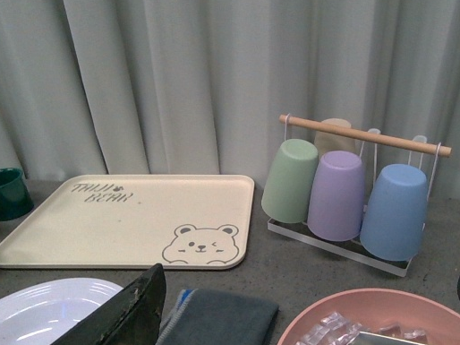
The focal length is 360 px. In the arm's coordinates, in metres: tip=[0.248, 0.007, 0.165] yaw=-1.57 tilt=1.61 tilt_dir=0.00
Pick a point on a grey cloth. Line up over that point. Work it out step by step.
Grey cloth: at (217, 341)
Where the gripper would land: below the image
Gap right in the image ~ -0.080 m
Gap up in the image ~ 0.190 m
Image right, in the arm's axes = (cos(yaw), sin(yaw)) = (cos(-1.57), sin(-1.57)) = (0.001, -1.000)
Image up, in the arm's axes = (-sin(yaw), cos(yaw)) = (1.000, 0.001)
Move = gap right * image right + gap up * image up = -0.080 * (0.001, -1.000) + 0.190 * (1.000, 0.001) = (0.190, 0.080) m
Target = tip + move = (0.248, 0.007) + (0.190, 0.080) = (0.438, 0.087) m
Distance to move = sqrt(0.190**2 + 0.080**2) = 0.206 m
Lined up before moving (within 0.02 m)? 0.206 >= 0.02, so no
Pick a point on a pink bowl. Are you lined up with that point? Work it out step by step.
Pink bowl: at (346, 310)
Where the gripper would land: below the image
Gap right in the image ~ 0.055 m
Gap up in the image ~ 0.172 m
Image right, in the arm's axes = (cos(yaw), sin(yaw)) = (cos(-1.57), sin(-1.57)) = (0.001, -1.000)
Image up, in the arm's axes = (-sin(yaw), cos(yaw)) = (1.000, 0.001)
Move = gap right * image right + gap up * image up = 0.055 * (0.001, -1.000) + 0.172 * (1.000, 0.001) = (0.172, -0.055) m
Target = tip + move = (0.248, 0.007) + (0.172, -0.055) = (0.420, -0.048) m
Distance to move = sqrt(0.172**2 + (-0.055)**2) = 0.181 m
Lined up (within 0.02 m)? 0.181 >= 0.02, so no
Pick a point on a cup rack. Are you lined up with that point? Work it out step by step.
Cup rack: at (382, 139)
Where the gripper would land: below the image
Gap right in the image ~ 0.138 m
Gap up in the image ~ 0.400 m
Image right, in the arm's axes = (cos(yaw), sin(yaw)) = (cos(-1.57), sin(-1.57)) = (0.001, -1.000)
Image up, in the arm's axes = (-sin(yaw), cos(yaw)) = (1.000, 0.001)
Move = gap right * image right + gap up * image up = 0.138 * (0.001, -1.000) + 0.400 * (1.000, 0.001) = (0.400, -0.138) m
Target = tip + move = (0.248, 0.007) + (0.400, -0.138) = (0.648, -0.131) m
Distance to move = sqrt(0.400**2 + (-0.138)**2) = 0.423 m
Lined up (within 0.02 m)? 0.423 >= 0.02, so no
